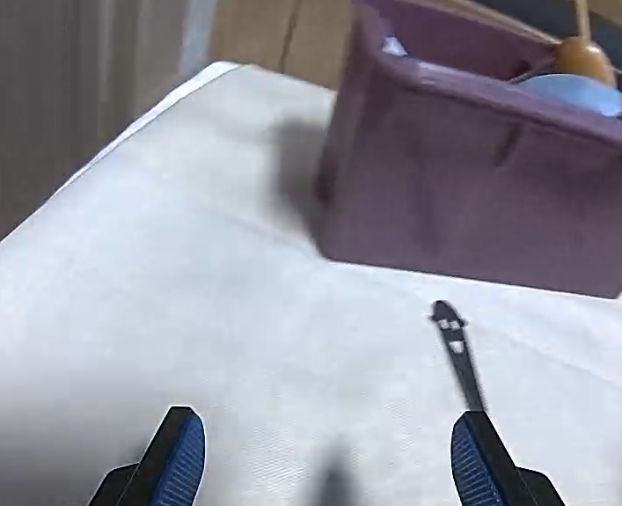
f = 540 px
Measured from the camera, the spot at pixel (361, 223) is 9.4 inches away.
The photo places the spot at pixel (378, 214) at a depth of 9.4 inches.
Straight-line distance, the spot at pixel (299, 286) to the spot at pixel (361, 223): 1.5 inches.
